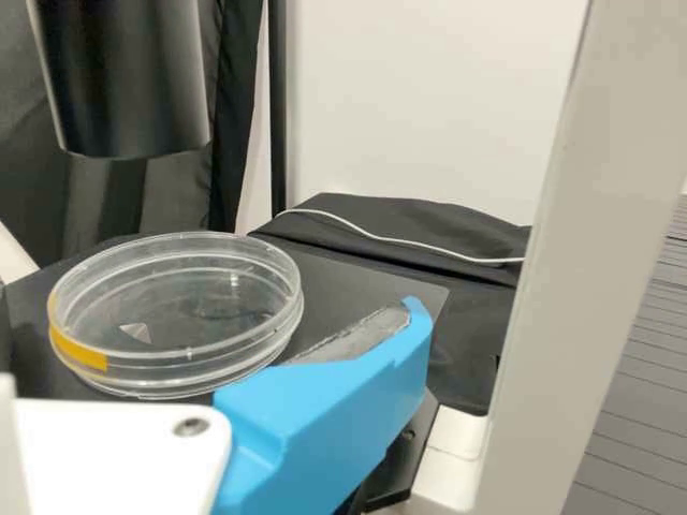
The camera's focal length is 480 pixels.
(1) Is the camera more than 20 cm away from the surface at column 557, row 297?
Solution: Nope.
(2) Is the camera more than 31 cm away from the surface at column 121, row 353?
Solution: Nope.
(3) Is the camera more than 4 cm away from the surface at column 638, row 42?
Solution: Yep.
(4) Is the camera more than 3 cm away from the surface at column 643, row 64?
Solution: Yep.
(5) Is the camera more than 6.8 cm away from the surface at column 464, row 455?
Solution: Yep.
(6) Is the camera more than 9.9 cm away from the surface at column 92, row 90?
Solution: Yep.
